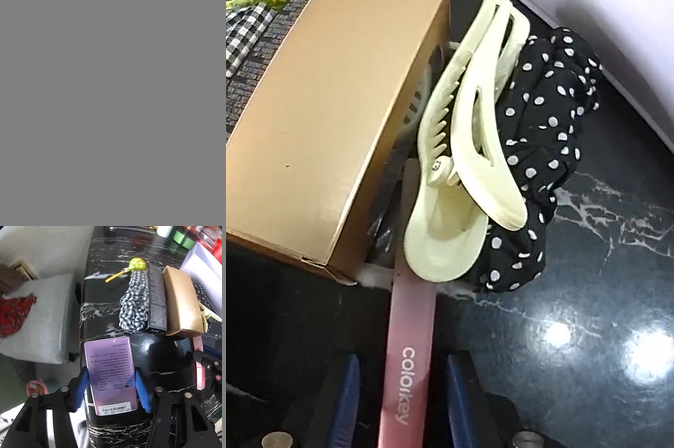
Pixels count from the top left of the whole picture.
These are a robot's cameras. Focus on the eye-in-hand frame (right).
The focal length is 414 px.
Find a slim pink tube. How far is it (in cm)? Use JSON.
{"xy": [404, 399], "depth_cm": 11.4}
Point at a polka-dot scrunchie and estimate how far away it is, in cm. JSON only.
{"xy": [551, 104], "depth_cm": 11.3}
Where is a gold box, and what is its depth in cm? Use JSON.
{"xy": [323, 118], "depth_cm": 10.5}
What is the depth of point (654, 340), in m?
0.12
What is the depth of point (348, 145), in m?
0.10
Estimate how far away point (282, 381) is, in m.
0.13
